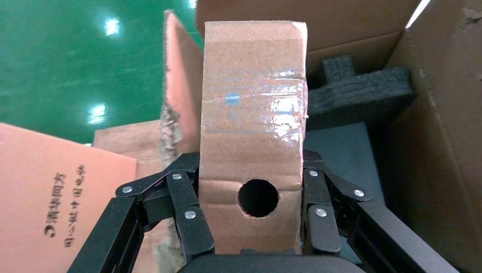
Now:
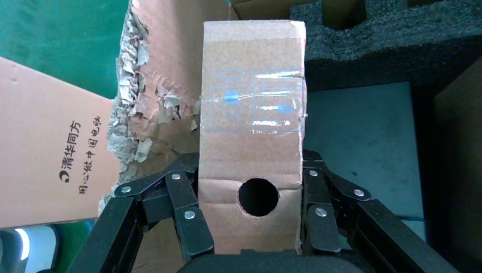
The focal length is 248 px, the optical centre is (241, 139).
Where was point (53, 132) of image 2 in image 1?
[38, 186]
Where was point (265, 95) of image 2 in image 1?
moved
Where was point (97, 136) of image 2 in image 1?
[81, 185]
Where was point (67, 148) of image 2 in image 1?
[52, 202]
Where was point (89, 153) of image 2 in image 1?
[74, 204]
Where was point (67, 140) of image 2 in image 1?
[51, 193]
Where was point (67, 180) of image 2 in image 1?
[52, 235]
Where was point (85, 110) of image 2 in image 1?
[69, 161]
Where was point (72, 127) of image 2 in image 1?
[56, 179]
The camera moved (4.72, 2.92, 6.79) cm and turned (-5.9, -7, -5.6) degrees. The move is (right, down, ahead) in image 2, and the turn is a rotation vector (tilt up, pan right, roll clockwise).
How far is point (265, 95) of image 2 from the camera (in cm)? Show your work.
Same point in image 1: it moved, so can't triangulate
Estimated depth ≈ 12.2 cm
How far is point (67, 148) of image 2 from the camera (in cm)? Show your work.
Same point in image 1: (52, 202)
Lens distortion: small
Without the rotation = (52, 202) rotated by (5.9, 7, 5.6) degrees = (95, 156)
Shift in x = 95 - 67 = 28 px
Pixels from centre = 95 - 241 = -146 px
Depth = (focal length · move right - pixels from centre · move ahead) / shift = (248 · 4.72 - (-146) · 6.79) / 28 = (1170.56 - (-991.34)) / 28 = 2161.9 / 28 = 77.2 cm
